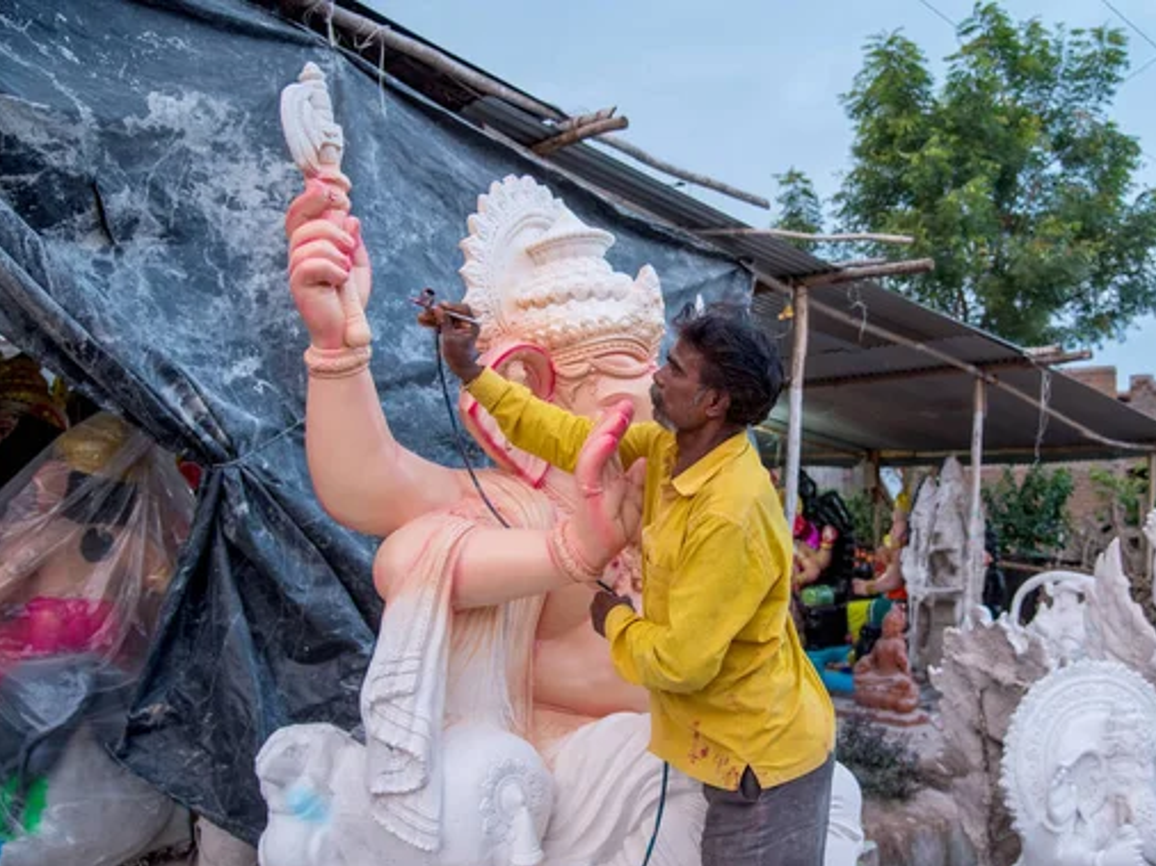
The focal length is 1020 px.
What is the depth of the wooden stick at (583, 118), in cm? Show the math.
Opposite edges: (556, 125), (617, 110)
True size ≈ 23.1 cm
Size in the image = √((617 − 556)² + (125 − 110)²) = 63 px
Distance from the camera = focal length × true size ÷ size in the image = 1020 × 23.1 ÷ 63 = 374.0 cm
